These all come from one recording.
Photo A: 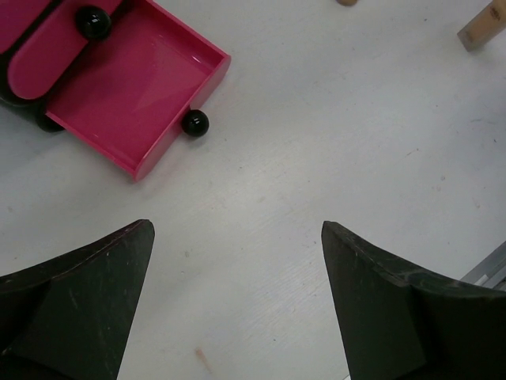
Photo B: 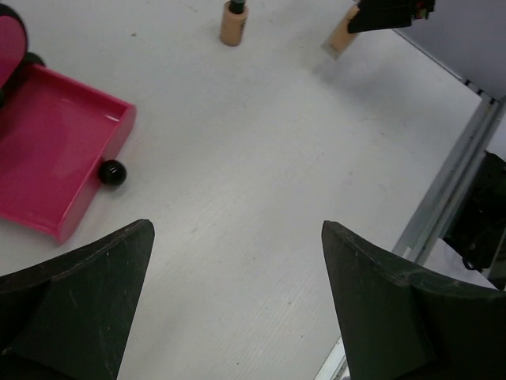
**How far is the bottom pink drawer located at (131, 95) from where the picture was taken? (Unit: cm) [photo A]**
35.5

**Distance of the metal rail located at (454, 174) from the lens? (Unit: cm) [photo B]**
48.5

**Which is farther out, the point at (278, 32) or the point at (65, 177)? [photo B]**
point at (278, 32)

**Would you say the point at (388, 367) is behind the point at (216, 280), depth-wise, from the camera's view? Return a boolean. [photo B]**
False

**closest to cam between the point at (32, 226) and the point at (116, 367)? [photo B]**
point at (116, 367)

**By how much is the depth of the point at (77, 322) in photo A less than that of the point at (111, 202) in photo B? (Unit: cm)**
27.4

